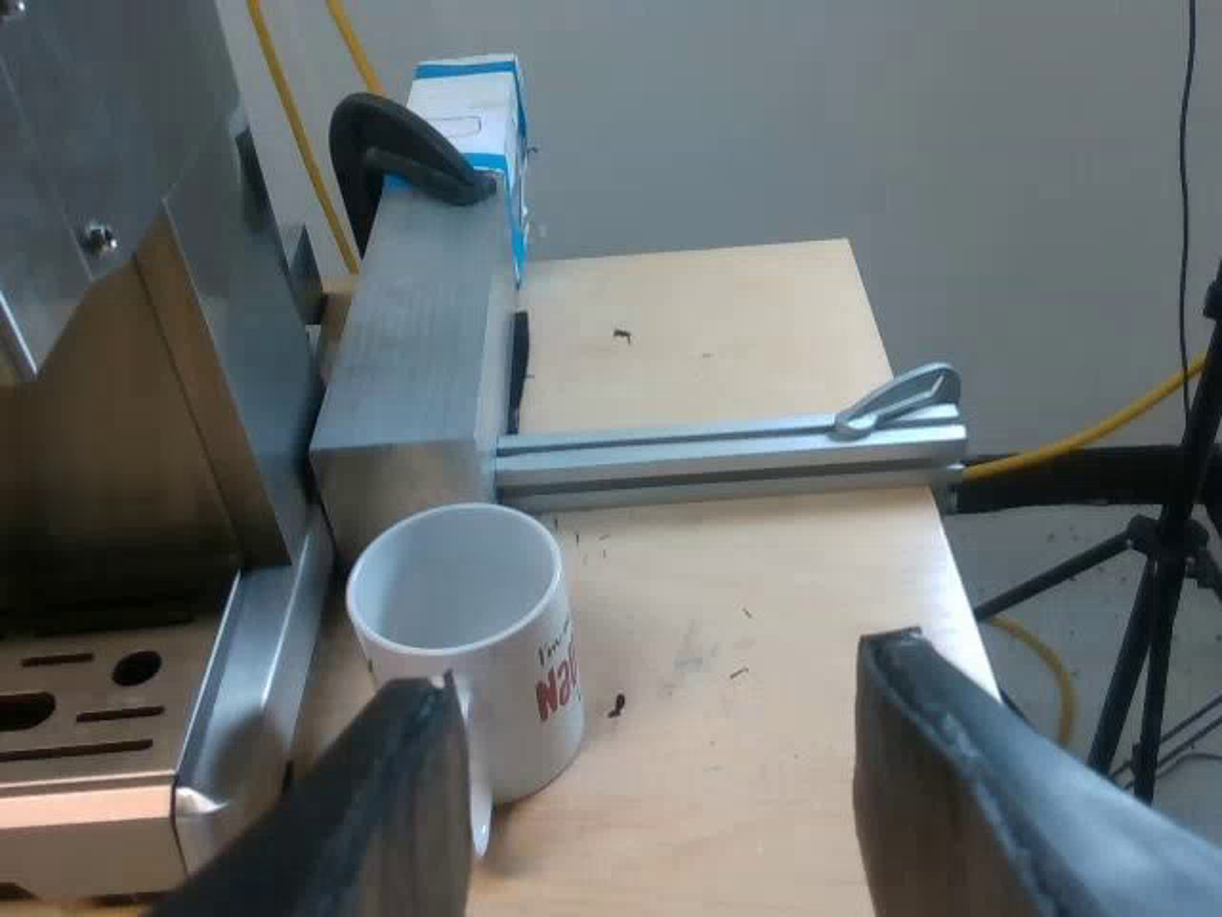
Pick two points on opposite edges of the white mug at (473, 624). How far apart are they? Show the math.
True size ≈ 12.1 cm
Endpoints: (410, 517), (561, 772)
Size in the image = √((561 - 410)² + (772 - 517)²) = 296 px
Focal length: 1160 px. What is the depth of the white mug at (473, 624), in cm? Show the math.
Depth = focal length × true size / size in the image = 1160 × 12.1 / 296 = 47.4 cm
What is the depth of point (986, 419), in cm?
157.2
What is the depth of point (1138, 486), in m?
1.674
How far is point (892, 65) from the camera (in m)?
1.275
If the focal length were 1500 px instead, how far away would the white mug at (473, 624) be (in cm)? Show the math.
Depth = focal length × true size / size in the image = 1500 × 12.1 / 296 = 61.3 cm
